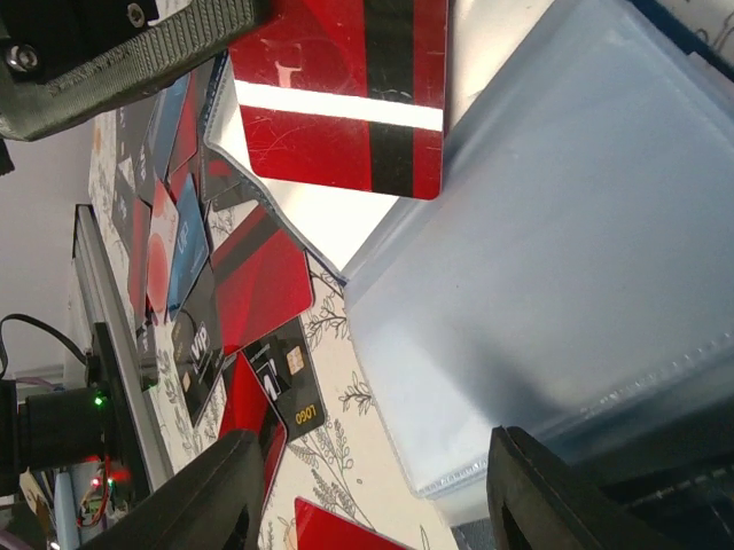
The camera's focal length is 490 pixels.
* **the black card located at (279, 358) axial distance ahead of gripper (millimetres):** 94
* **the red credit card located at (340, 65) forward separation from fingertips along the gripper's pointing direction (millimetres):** 46
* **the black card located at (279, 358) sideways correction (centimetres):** left 4.2
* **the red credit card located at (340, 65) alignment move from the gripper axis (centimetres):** left 1.0; up 6.8
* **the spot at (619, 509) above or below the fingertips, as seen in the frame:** below
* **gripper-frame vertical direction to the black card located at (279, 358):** down
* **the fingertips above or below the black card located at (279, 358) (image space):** below
